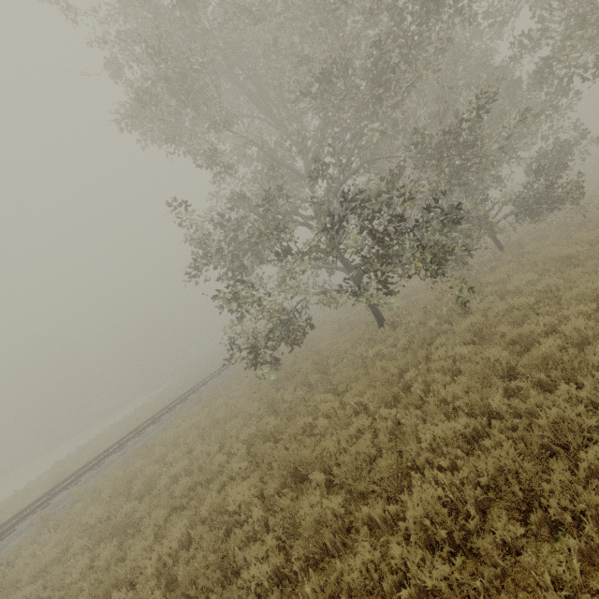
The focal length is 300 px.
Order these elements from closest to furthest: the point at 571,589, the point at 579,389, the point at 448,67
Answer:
the point at 571,589 < the point at 579,389 < the point at 448,67

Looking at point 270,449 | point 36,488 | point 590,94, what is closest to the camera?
point 270,449

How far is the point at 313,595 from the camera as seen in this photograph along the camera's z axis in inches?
148

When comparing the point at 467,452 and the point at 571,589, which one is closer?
the point at 571,589

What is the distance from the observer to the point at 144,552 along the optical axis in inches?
240

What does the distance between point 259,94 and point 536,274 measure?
494 inches

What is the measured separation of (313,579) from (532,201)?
51.0ft

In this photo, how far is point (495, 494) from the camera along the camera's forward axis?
4.21 m

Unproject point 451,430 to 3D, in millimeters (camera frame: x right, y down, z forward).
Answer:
(2595, 2243, 5109)

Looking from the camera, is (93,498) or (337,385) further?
(93,498)

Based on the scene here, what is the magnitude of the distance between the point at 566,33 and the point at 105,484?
22833 millimetres

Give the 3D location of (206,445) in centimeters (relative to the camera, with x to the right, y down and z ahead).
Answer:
(-340, 535, 1095)

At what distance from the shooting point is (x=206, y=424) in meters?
13.2

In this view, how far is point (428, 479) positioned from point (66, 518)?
41.9ft

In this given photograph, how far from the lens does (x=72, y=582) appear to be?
6934 millimetres

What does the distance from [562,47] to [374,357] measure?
38.0 ft

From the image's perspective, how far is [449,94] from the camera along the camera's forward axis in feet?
34.0

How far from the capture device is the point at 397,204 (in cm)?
855

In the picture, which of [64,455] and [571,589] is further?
[64,455]

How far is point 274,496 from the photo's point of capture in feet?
20.2

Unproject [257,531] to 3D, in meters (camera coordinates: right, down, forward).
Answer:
(-0.82, 4.58, 5.92)
